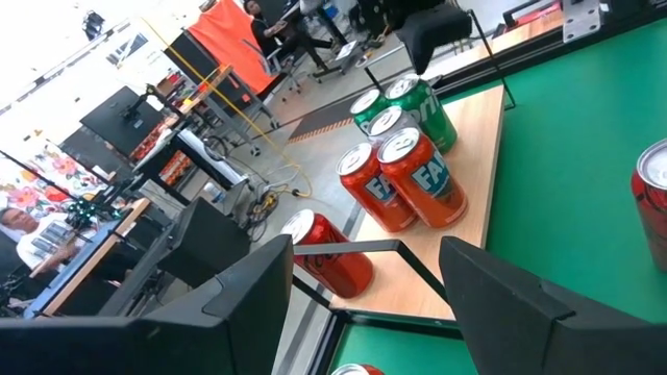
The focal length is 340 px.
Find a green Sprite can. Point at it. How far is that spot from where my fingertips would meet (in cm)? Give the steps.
Where the fingertips would meet: pixel (367, 249), depth: about 11.0 cm
Green Sprite can: pixel (411, 95), depth: about 46.6 cm
Ahead = object depth - fingertip depth = 46.6 - 11.0 = 35.6 cm
Right of the fingertips: about 9.3 cm
Down from the fingertips: about -15.1 cm
Straight-line distance = sqrt(ahead^2 + right^2 + down^2) = sqrt(35.6^2 + 9.3^2 + (-15.1)^2) = 39.8 cm
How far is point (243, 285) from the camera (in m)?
0.070
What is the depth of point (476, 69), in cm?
70.3
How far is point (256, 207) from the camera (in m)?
3.189
